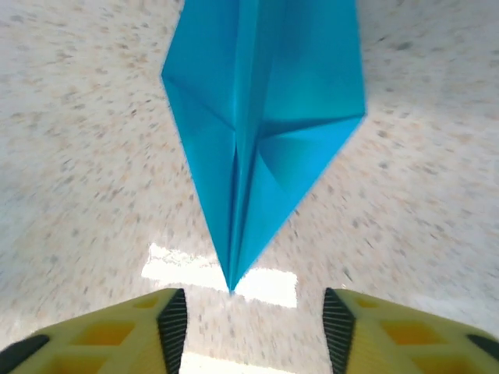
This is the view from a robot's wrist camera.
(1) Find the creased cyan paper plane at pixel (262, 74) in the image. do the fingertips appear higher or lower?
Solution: Lower.
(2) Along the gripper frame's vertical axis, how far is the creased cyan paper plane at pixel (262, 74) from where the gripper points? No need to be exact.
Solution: Up: 6cm.
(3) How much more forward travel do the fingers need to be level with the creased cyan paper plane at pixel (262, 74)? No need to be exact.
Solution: About 10cm.
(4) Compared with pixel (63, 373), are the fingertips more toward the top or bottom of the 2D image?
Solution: Top.
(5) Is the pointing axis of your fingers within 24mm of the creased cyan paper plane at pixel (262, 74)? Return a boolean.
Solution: False
